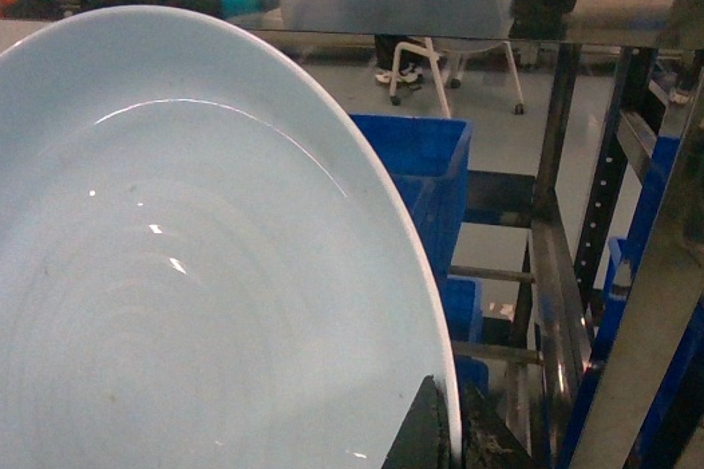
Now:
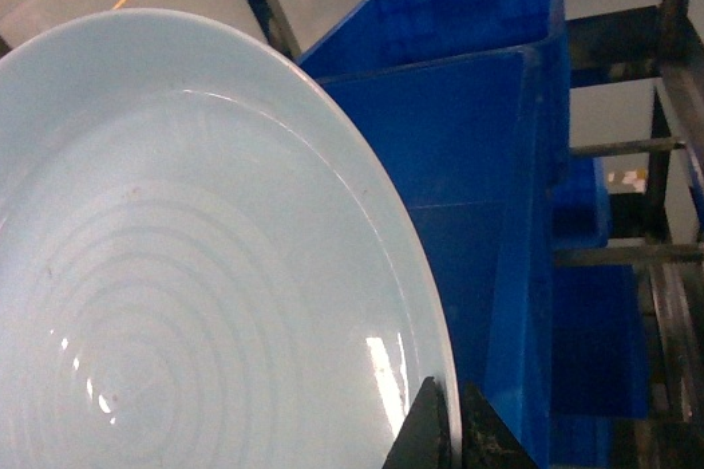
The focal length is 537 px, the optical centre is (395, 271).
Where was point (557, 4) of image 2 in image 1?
[459, 155]
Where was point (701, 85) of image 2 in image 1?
[556, 240]
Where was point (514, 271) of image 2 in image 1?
hidden
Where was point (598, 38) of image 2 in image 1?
[491, 189]
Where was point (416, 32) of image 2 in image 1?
hidden
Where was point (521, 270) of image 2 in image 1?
hidden
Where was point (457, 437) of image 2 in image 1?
on the gripper
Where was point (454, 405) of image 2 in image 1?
on the gripper
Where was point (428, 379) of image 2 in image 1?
on the gripper
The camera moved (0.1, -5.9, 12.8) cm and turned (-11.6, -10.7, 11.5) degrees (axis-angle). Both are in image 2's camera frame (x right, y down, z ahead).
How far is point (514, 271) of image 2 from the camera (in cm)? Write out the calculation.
Match in image 1: hidden, so can't triangulate
Estimated depth ~ 26.1 cm
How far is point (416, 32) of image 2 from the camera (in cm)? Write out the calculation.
Match in image 1: hidden, so can't triangulate
Estimated depth ~ 95.3 cm
